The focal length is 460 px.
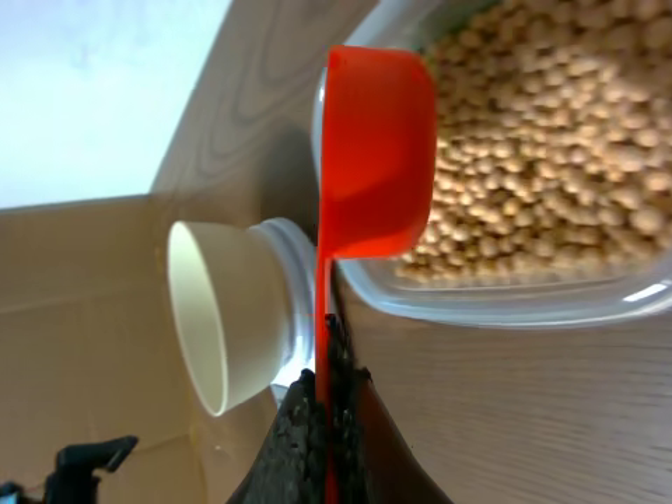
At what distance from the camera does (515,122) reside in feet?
0.500

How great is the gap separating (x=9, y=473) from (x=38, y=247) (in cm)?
49.0

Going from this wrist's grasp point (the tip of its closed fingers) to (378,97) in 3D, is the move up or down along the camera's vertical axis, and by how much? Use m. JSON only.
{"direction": "up", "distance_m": 0.070}

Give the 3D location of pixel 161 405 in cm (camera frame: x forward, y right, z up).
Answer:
(108.7, -42.4, -37.3)

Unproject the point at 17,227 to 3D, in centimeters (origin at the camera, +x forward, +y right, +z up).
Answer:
(98.1, -71.3, 5.5)

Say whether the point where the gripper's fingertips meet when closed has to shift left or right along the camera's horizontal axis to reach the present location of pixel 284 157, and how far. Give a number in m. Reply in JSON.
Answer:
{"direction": "left", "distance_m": 0.044}

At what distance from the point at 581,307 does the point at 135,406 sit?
114.0cm

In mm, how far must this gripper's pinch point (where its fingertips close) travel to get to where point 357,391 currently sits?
21

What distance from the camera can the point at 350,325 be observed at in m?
0.366

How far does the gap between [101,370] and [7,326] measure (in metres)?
0.218

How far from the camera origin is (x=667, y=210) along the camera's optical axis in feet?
0.373

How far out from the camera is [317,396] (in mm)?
85

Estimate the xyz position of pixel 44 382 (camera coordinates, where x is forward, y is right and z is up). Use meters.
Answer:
(0.980, -0.650, -0.291)

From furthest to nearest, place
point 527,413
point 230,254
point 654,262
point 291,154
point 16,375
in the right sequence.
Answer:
point 16,375, point 291,154, point 230,254, point 527,413, point 654,262

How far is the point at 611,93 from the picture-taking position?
0.122 metres

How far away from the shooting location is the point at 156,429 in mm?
1079

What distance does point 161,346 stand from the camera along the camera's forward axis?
1.099m

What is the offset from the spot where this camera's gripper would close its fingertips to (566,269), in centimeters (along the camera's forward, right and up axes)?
(4.6, 7.4, 2.9)

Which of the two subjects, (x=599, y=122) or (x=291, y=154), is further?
(x=291, y=154)

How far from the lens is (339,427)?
0.247 feet

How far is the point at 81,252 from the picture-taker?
3.412 feet

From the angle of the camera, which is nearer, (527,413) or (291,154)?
(527,413)

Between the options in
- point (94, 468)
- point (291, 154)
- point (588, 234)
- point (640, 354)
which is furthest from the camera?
point (94, 468)

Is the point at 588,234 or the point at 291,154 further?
the point at 291,154

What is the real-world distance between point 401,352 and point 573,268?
18.8 centimetres

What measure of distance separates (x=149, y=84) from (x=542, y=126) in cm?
58.3

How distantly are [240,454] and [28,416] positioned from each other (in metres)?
0.560
